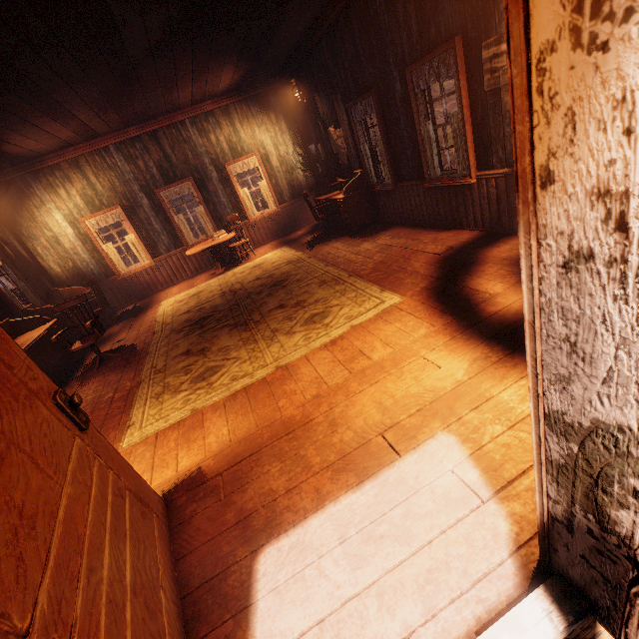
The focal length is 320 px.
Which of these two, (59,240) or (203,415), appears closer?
(203,415)

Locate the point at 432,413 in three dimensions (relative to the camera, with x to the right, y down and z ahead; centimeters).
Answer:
(82, 69, 232)

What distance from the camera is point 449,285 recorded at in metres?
3.85

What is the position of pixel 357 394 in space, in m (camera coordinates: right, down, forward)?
(0.33, 0.65, 2.76)

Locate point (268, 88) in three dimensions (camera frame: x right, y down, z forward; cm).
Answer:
(-141, -634, 877)

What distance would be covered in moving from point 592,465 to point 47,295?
10244mm

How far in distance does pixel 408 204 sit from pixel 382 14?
285cm

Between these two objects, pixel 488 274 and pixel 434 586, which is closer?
pixel 434 586

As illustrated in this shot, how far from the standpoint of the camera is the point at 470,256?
14.2ft

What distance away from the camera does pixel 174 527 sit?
225cm

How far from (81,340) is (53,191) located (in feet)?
15.9

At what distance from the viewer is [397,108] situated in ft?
17.6

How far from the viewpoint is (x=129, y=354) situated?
5613mm

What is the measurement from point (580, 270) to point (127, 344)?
6940mm

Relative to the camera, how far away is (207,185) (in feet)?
29.7

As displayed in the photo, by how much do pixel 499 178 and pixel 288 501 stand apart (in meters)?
4.56

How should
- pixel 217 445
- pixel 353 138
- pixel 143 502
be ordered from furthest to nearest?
pixel 353 138 > pixel 217 445 > pixel 143 502

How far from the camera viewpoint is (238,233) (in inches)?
383

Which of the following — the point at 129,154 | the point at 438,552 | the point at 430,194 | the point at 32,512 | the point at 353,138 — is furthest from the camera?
the point at 129,154

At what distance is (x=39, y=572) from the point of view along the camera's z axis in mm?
1069

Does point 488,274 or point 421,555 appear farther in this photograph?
point 488,274

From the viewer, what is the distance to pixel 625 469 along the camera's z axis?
0.79 meters

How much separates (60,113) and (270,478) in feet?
23.5
